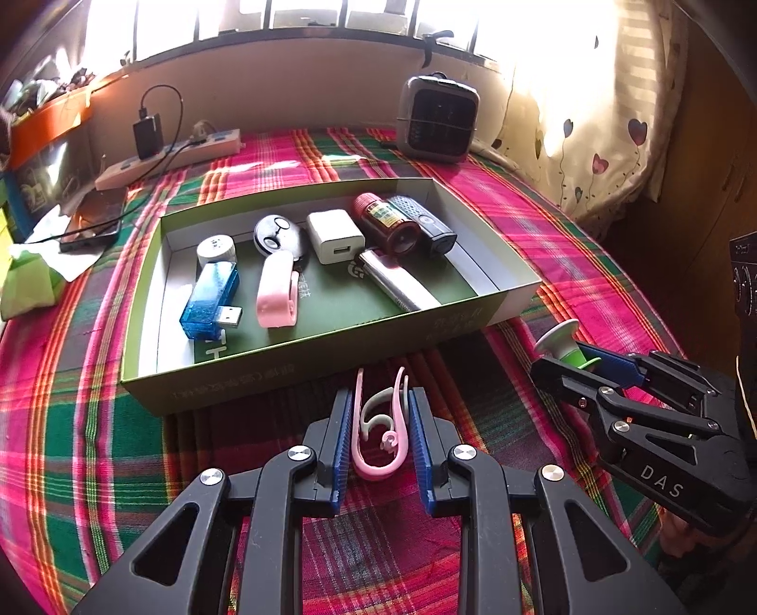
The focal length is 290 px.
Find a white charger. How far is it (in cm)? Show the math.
Pixel: (334, 237)
Opposite edges: (311, 241), (360, 230)
Span in the image = √((360 - 311)² + (241 - 230)²) = 50 px
Actual span ≈ 3.4 cm
Depth = focal length × actual span / span in the image = 290 × 3.4 / 50 = 19.7 cm
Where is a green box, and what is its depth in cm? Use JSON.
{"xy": [303, 374], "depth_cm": 13.2}
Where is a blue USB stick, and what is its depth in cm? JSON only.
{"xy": [208, 303], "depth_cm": 14.3}
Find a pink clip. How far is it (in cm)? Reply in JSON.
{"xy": [379, 426], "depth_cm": 11.8}
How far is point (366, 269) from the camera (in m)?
0.188
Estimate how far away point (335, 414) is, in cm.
9.7
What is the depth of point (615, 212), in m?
0.643
